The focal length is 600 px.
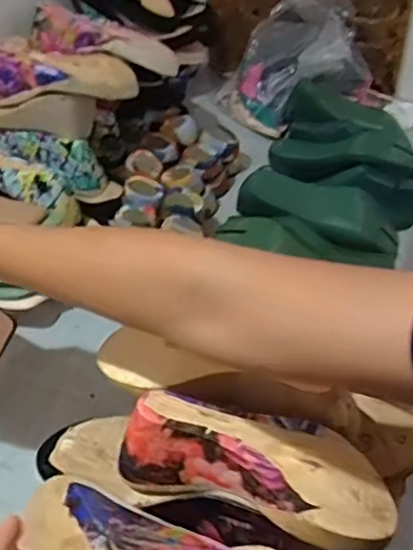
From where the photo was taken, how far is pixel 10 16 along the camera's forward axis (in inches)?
41.67

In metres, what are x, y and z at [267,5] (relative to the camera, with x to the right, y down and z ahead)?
(0.111, -0.489, 1.055)

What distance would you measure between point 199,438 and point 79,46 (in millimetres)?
681

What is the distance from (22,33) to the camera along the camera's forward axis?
107.8 centimetres

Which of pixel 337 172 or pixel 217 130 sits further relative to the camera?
pixel 217 130

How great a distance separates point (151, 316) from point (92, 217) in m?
0.57

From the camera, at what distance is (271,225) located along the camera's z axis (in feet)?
2.50

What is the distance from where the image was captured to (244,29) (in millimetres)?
1120

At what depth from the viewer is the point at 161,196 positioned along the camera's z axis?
88.4 cm

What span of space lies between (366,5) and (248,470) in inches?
33.76

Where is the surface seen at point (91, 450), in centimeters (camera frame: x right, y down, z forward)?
(-10.1, 15.7, 55.4)

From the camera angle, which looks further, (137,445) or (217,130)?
(217,130)

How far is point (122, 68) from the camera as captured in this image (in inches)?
33.35

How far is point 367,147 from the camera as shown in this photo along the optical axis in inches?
33.30

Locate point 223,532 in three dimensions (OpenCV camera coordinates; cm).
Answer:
(1.6, 22.7, 53.9)

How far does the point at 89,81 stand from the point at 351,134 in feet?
1.31

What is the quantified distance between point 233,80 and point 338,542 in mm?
862

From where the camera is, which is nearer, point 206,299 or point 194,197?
point 206,299

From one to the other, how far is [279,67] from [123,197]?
38.2 cm

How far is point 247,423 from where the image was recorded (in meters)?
0.47

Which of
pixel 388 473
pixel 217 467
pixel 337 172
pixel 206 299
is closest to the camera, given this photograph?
pixel 206 299

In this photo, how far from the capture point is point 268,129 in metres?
1.04

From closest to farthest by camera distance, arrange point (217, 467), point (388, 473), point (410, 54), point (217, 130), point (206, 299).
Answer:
point (206, 299), point (217, 467), point (388, 473), point (217, 130), point (410, 54)
